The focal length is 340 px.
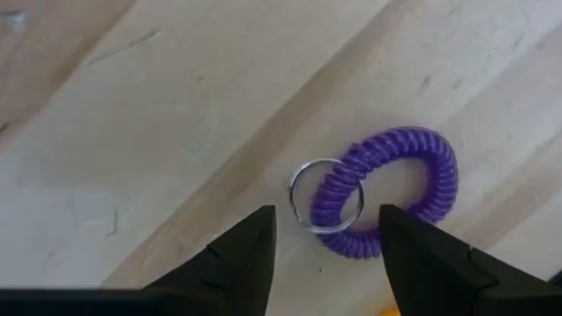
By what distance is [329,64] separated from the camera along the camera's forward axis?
0.314 ft

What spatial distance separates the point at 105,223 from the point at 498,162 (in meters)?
0.142

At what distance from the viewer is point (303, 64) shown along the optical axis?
94 mm

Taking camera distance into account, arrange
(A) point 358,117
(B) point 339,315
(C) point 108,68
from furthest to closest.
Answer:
(B) point 339,315 → (A) point 358,117 → (C) point 108,68

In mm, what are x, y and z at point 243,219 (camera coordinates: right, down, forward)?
(-10, 17, 92)

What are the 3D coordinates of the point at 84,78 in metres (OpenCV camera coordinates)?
(-0.048, -0.019, 0.085)

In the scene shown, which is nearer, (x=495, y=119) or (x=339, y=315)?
(x=495, y=119)

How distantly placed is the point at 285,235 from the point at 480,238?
0.310 ft

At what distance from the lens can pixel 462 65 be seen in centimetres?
10.5

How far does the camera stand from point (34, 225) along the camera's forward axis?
0.101m

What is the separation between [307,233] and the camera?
0.126 meters

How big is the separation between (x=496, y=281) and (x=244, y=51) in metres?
0.076

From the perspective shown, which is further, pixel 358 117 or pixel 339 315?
pixel 339 315

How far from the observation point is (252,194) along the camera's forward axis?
0.112 meters

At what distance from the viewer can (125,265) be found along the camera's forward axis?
115 mm

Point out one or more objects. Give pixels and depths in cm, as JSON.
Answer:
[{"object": "bare wooden table", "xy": [119, 123], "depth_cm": 9.2}]

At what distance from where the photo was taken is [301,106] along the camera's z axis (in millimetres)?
100

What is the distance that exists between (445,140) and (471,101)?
0.053 feet
